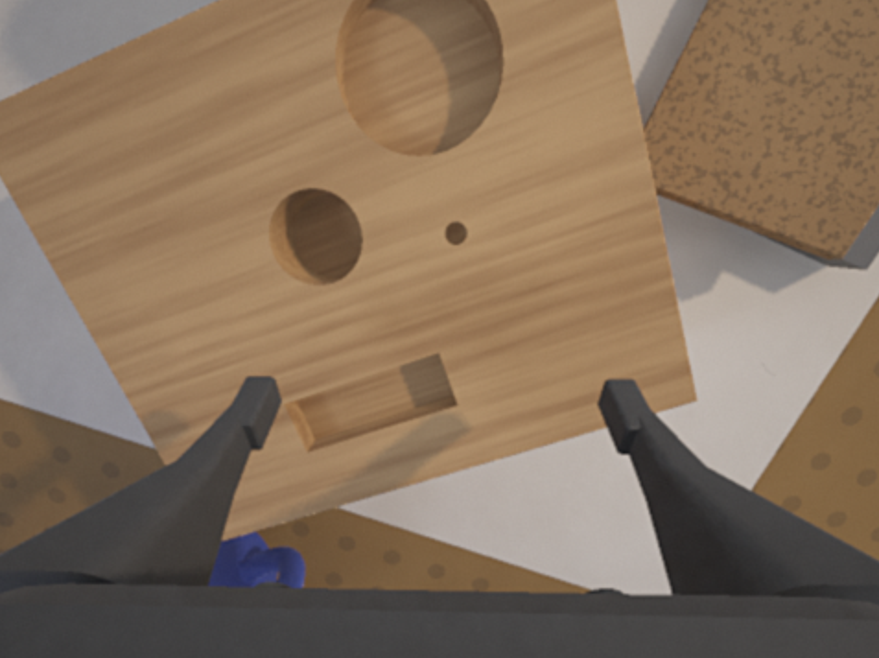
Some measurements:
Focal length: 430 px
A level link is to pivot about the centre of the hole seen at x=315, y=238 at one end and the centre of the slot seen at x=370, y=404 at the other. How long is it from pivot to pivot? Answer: 5 centimetres
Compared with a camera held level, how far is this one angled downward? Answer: 77 degrees
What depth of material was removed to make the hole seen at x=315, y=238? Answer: 2 centimetres
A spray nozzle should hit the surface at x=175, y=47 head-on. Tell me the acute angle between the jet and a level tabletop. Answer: 90 degrees
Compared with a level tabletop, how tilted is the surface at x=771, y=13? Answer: 16 degrees
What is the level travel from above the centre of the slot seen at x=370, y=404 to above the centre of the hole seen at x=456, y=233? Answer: 6 centimetres
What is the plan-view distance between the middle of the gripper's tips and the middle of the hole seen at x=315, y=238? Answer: 5 centimetres
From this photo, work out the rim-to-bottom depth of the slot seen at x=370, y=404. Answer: 1 centimetre
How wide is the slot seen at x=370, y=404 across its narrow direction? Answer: 2 centimetres
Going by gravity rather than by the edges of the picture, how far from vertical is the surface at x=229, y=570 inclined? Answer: 0 degrees
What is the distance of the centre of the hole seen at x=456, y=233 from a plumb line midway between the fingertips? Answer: 4 centimetres
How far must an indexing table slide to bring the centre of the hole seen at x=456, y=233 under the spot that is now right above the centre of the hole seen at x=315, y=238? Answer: 4 centimetres
